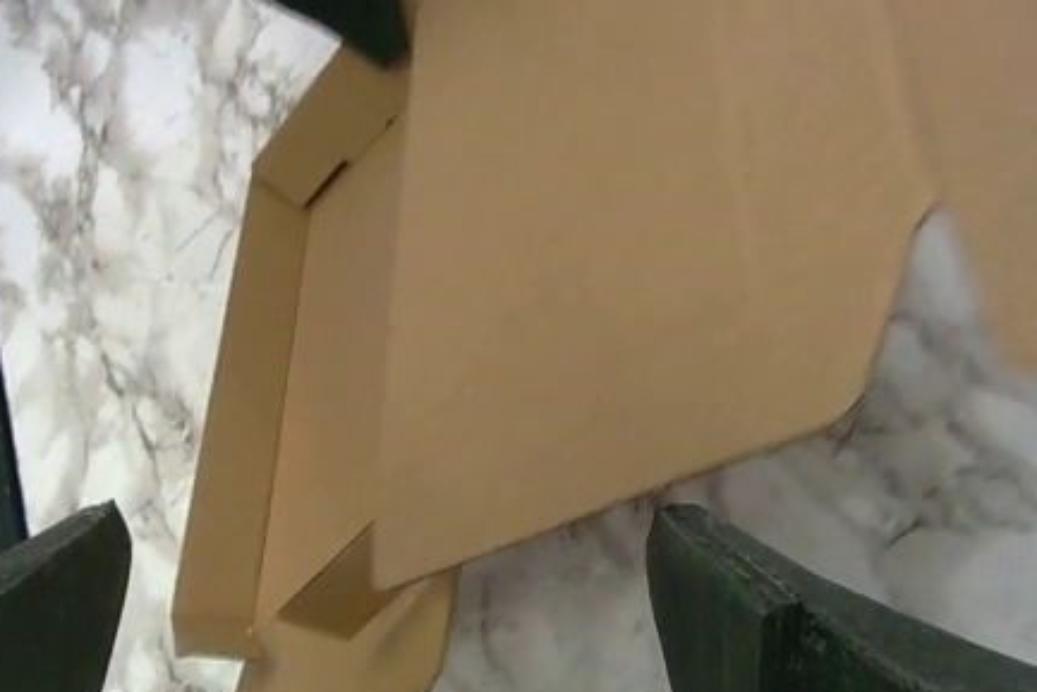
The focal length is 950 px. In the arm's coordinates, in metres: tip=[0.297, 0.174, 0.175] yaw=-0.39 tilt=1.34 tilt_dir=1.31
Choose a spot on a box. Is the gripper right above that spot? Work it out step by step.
Box: at (580, 281)
Where the gripper would land: (658, 665)
Offset right in the picture ≈ 0.024 m (as if seen from straight overhead; perspective puts the point's pixel left of the landing spot)
Offset up in the picture ≈ 0.056 m
Picture right, in the arm's axes = (cos(yaw), sin(yaw)) = (cos(-0.39), sin(-0.39)) = (0.925, -0.380)
Picture up, in the arm's axes = (-sin(yaw), cos(yaw)) = (0.380, 0.925)
Move = offset right × picture right + offset up × picture up = 0.024 × (0.925, -0.380) + 0.056 × (0.380, 0.925) = (0.043, 0.043) m
Target = tip + move = (0.297, 0.174) + (0.043, 0.043) = (0.340, 0.217) m
Distance to move = √(0.043² + 0.043²) = 0.061 m
Lined up (within 0.02 m)? 0.061 ≥ 0.02, so no
